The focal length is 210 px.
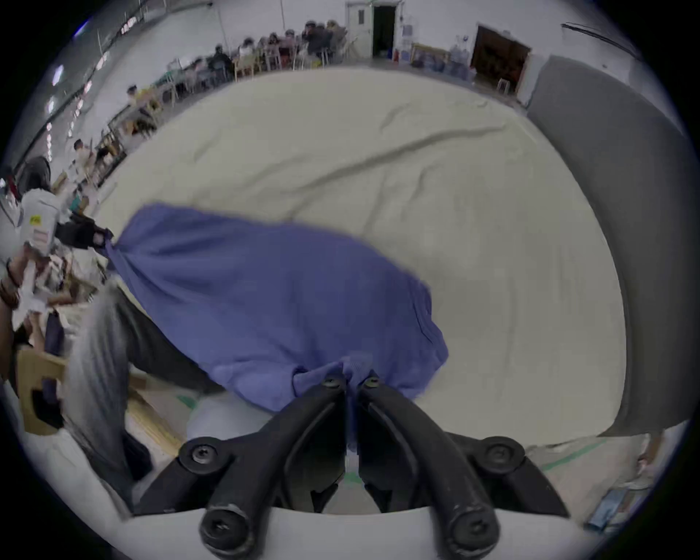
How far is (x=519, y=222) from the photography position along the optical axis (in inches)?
10.15

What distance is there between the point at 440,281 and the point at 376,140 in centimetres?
30.1

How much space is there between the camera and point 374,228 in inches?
9.67

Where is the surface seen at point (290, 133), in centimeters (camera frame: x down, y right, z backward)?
(-31.4, -12.7, -36.1)

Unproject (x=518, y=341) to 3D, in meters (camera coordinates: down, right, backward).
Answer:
(0.085, 0.231, -0.214)

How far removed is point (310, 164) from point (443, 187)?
8.53 inches

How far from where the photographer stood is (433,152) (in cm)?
32.6

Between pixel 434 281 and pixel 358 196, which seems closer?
pixel 434 281

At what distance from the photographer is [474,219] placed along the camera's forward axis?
0.838ft

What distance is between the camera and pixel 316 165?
0.300m

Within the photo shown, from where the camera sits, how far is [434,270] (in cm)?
22.5

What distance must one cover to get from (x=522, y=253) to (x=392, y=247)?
202 mm

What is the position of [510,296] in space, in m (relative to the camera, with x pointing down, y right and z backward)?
(0.021, 0.203, -0.210)

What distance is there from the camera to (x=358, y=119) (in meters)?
0.387

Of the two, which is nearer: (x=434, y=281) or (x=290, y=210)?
(x=434, y=281)

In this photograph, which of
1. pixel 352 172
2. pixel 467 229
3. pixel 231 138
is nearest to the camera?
pixel 467 229

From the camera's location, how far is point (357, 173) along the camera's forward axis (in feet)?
0.951

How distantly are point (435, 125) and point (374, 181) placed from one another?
1.017 ft

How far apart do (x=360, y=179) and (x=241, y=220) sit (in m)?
0.182

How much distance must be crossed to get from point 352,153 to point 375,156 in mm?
41

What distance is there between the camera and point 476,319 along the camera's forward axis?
0.209m

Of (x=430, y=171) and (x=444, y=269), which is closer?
(x=444, y=269)

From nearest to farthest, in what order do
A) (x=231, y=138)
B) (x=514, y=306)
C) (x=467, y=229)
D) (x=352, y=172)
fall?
(x=514, y=306) < (x=467, y=229) < (x=352, y=172) < (x=231, y=138)
